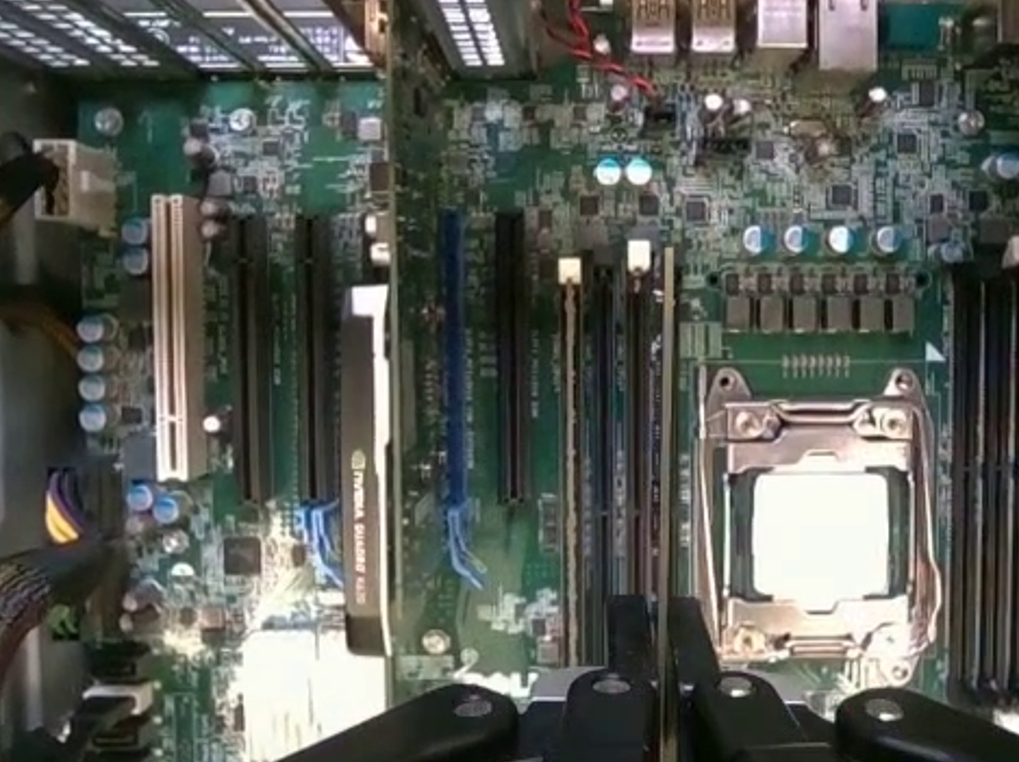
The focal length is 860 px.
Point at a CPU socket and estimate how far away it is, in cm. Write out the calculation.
Pixel: (811, 491)
Edges: (816, 400), (816, 658)
Apparent size = 658 − 400 = 258 px
Physical size ≈ 8.2 cm
Distance = focal length × physical size / apparent size = 860 × 8.2 / 258 = 27.3 cm
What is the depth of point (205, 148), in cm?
26.0
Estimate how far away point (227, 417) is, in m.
0.266
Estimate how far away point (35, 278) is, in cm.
25.2
